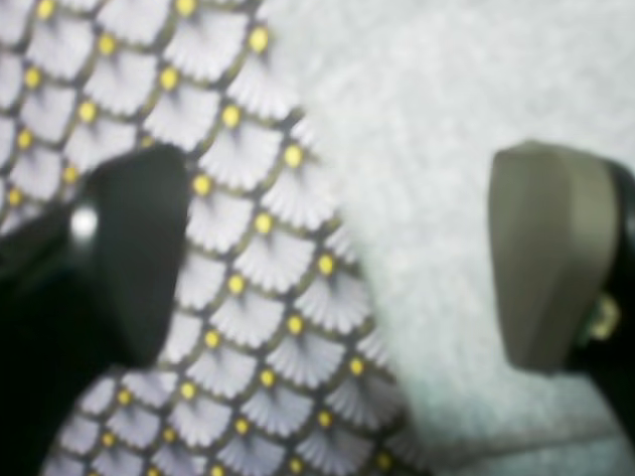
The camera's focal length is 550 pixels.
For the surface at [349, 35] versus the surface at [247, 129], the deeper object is the surface at [247, 129].
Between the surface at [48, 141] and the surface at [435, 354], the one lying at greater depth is the surface at [48, 141].
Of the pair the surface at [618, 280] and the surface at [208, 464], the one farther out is the surface at [208, 464].
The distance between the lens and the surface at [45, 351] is 8 centimeters.
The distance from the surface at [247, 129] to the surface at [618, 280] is 14 centimeters.
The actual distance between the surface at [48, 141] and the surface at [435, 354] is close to 17 centimeters.
